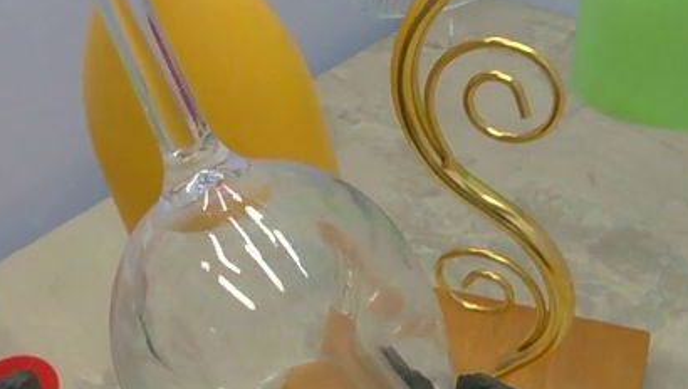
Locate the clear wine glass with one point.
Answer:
(284,349)

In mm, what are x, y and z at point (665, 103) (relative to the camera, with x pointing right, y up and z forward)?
(115, 33, 282)

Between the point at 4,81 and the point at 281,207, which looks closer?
the point at 281,207

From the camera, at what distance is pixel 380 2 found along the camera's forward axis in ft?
1.019

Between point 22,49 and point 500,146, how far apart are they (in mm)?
376

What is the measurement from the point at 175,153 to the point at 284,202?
0.025 metres

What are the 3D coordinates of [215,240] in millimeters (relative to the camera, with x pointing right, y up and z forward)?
(-26, -9, 144)

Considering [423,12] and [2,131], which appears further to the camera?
[2,131]

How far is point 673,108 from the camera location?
28.2 cm

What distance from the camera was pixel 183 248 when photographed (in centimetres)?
14.5

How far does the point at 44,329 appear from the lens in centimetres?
49.4

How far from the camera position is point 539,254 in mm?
257

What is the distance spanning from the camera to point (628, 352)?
39.9 centimetres

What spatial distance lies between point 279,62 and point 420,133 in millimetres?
52

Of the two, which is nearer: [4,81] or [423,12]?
[423,12]

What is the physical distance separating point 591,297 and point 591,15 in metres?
0.216

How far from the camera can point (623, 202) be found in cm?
52.0

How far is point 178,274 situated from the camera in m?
0.145
